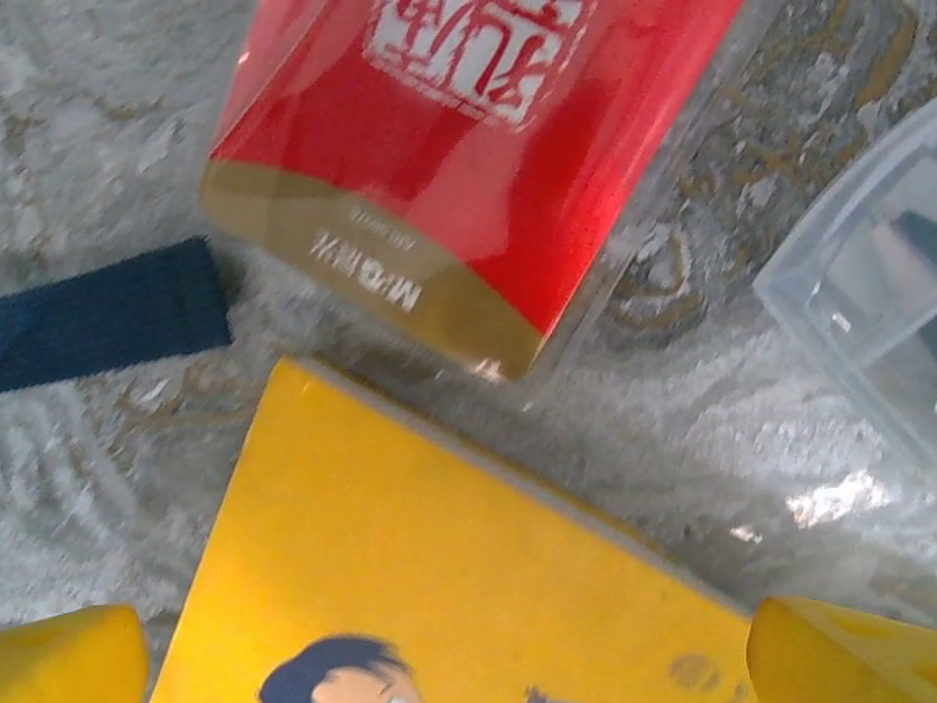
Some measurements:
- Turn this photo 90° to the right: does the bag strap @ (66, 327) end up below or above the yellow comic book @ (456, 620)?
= above
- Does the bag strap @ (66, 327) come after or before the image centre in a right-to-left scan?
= after
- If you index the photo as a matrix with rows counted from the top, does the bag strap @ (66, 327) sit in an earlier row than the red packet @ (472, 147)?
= no
